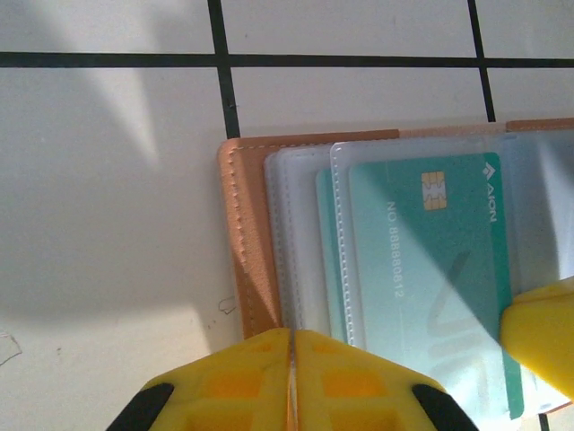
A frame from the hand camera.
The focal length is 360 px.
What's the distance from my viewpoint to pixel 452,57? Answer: 13.0 cm.
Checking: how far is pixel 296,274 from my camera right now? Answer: 9.6 cm.
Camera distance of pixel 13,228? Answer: 8.4 cm.
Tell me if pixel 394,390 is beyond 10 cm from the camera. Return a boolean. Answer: False
